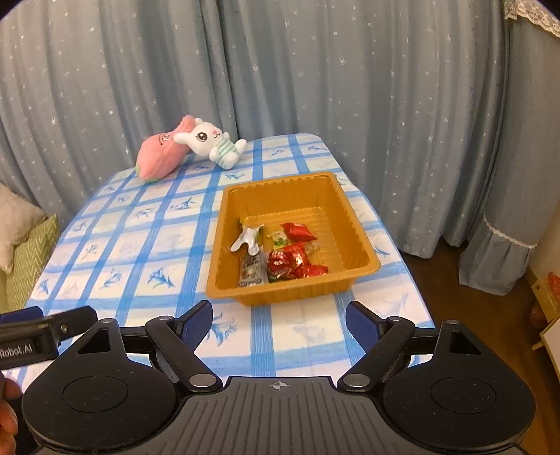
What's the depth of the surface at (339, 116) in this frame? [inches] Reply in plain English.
The estimated depth of the surface at (339, 116) from the camera is 34.4 in.
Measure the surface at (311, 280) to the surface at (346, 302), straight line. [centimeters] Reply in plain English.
A straight line from the surface at (311, 280) to the surface at (346, 302) would be 7.9 cm long.
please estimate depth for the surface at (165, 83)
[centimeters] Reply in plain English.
Relative to the camera, the surface at (165, 83) sits at a depth of 77.3 cm.
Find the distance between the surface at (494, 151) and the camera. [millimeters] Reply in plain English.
Looking through the camera, the surface at (494, 151) is about 893 mm away.
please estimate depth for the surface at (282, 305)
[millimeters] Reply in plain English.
The depth of the surface at (282, 305) is 349 mm.
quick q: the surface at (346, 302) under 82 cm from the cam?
Yes
